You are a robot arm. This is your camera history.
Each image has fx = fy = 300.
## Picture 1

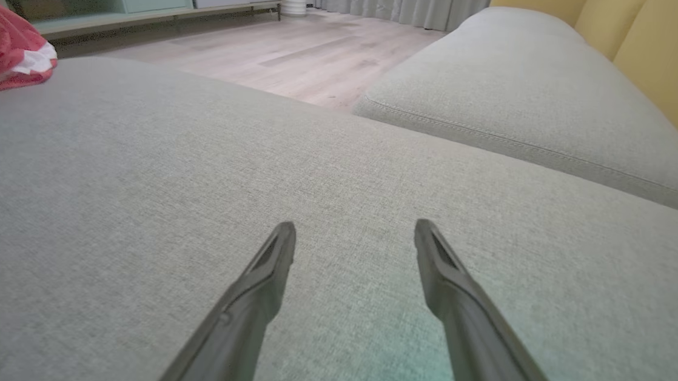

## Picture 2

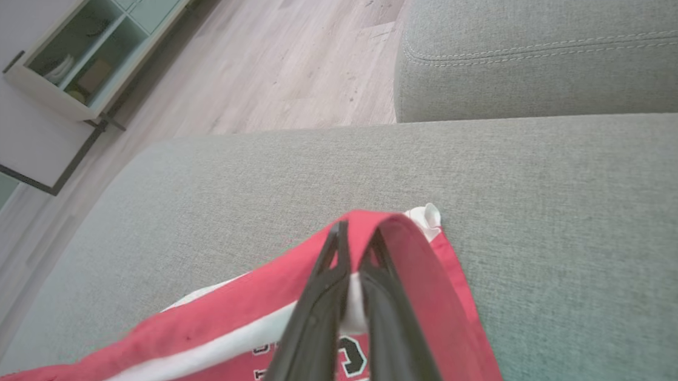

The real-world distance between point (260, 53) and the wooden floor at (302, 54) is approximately 297 millimeters.
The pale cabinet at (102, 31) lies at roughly 1648 millimeters from the camera.
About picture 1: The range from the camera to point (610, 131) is 399 millimeters.
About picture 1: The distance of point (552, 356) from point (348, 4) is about 4064 millimeters.
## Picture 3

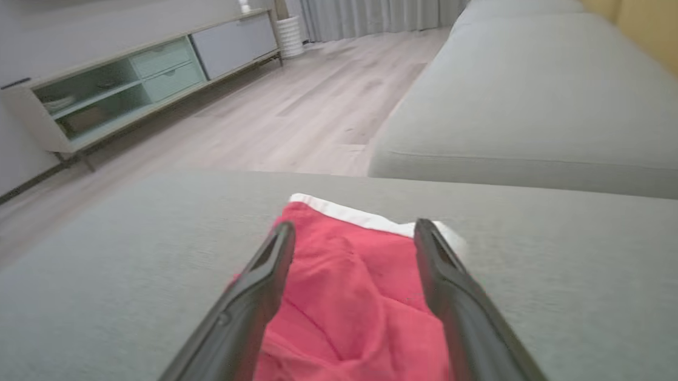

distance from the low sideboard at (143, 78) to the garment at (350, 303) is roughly 2228 millimeters
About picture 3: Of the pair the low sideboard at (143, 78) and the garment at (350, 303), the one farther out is the low sideboard.
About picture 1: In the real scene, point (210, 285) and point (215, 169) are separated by 96 millimeters, point to point.
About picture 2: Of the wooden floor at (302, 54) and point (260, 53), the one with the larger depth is point (260, 53).
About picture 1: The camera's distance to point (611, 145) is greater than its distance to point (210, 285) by 247 millimeters.
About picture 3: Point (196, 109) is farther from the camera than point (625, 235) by 2107 millimeters.
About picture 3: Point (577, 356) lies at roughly 172 millimeters from the camera.
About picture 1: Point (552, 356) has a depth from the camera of 117 millimeters.
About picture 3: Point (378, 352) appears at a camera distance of 162 millimeters.
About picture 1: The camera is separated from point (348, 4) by 3525 millimeters.
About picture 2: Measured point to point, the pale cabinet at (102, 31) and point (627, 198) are 2246 millimeters apart.
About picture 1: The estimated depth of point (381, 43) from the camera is 2444 millimeters.
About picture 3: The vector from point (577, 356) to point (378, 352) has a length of 129 millimeters.
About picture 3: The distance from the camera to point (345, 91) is 1993 millimeters.
